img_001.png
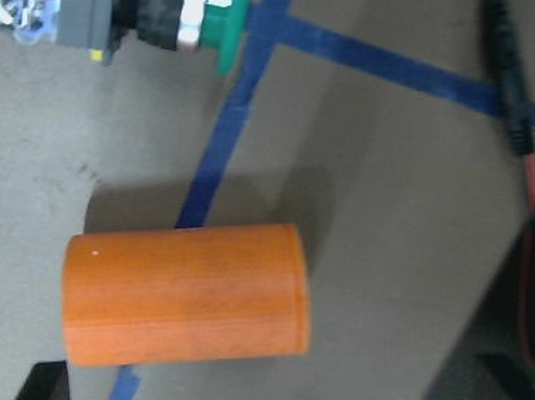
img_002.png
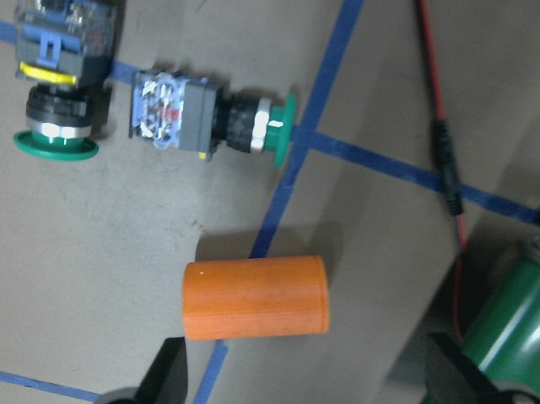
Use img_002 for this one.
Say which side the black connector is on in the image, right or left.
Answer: right
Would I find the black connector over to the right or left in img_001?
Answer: right
